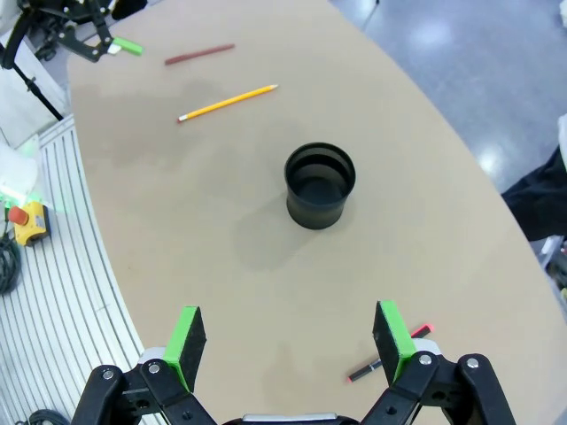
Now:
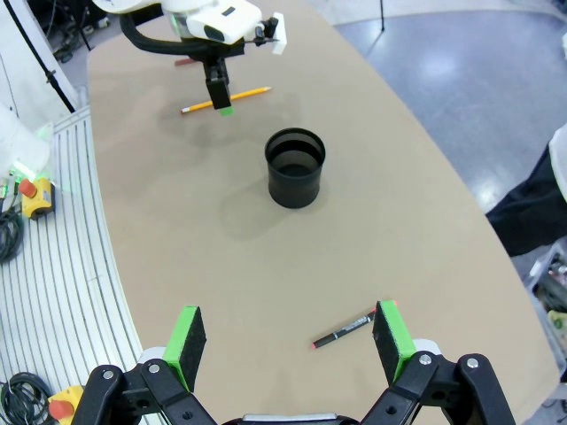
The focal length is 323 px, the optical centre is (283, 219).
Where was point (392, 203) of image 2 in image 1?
[422, 214]
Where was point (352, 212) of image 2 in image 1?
[381, 228]
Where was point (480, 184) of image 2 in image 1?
[489, 160]
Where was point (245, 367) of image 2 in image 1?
[279, 405]
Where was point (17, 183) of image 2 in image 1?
[7, 209]
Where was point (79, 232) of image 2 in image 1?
[79, 257]
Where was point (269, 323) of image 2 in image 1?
[301, 358]
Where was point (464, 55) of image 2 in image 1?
[462, 25]
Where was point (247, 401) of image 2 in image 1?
out of view
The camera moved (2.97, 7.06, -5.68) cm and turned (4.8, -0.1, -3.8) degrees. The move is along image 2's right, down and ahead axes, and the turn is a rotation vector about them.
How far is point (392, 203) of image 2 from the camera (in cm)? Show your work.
In image 1: (422, 214)
Lens distortion: too large to triangulate
Depth ≈ 50.5 cm
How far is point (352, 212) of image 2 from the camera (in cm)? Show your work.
In image 1: (381, 228)
Lens distortion: small
With the camera's turn undone = (381, 228) rotated by (-4.8, 0.1, 3.8) degrees = (381, 262)
Disparity in y = 262 - 212 = 50 px
Pixels from centre = 262 - 219 = 43 px
Depth = (focal length · move down - pixels from centre · move ahead) / disparity = (323 · 7.06 - 43 · (-5.68)) / 50 = (2280.38 - (-244.24)) / 50 = 2524.62 / 50 = 50.5 cm
